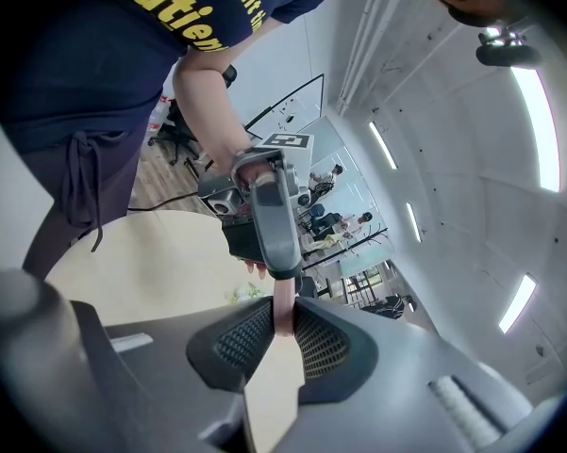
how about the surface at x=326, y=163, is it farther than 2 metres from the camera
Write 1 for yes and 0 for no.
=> 1
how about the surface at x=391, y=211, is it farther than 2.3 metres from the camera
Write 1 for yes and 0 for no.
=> 1
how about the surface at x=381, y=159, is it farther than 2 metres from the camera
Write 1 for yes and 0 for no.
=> 1
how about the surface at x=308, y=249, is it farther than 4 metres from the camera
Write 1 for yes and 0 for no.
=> 0
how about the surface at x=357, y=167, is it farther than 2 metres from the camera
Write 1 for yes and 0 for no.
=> 1
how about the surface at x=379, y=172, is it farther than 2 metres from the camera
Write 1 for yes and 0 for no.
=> 1
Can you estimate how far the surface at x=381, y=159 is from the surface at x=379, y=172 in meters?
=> 0.41
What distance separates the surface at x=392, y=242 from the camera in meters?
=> 4.34
